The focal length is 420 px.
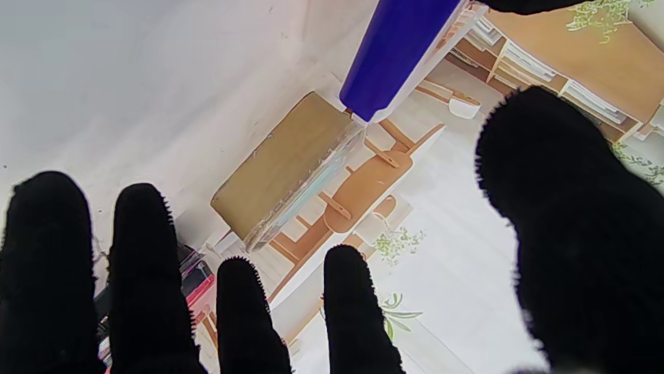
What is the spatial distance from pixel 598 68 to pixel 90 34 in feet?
2.969

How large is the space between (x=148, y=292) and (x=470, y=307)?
59.7 cm

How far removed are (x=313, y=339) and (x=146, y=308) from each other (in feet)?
1.802

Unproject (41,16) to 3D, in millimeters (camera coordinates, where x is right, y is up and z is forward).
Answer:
(-82, 48, 110)

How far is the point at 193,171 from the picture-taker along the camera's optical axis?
0.292 m

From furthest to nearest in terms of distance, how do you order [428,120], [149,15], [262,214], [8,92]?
[428,120] > [262,214] > [149,15] > [8,92]

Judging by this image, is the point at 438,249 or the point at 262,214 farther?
the point at 438,249

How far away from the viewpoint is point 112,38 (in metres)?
0.138

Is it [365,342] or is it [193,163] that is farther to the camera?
[193,163]

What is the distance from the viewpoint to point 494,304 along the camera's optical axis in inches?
24.89

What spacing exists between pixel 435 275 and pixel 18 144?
58.6 cm

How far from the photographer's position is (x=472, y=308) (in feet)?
2.058

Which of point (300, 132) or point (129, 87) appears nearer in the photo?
point (129, 87)

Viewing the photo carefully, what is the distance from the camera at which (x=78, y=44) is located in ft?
0.419

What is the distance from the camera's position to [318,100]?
396 millimetres

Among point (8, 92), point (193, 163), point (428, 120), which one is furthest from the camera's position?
point (428, 120)

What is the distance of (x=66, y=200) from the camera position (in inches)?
3.58

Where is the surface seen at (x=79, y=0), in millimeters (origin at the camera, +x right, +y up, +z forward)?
(-75, 55, 117)

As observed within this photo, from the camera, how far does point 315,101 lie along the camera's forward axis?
15.51 inches

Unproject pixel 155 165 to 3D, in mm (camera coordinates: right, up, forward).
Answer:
(-103, 12, 236)

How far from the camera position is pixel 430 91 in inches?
30.00

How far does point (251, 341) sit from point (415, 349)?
52.8 cm

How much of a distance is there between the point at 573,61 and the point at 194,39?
83.0 centimetres
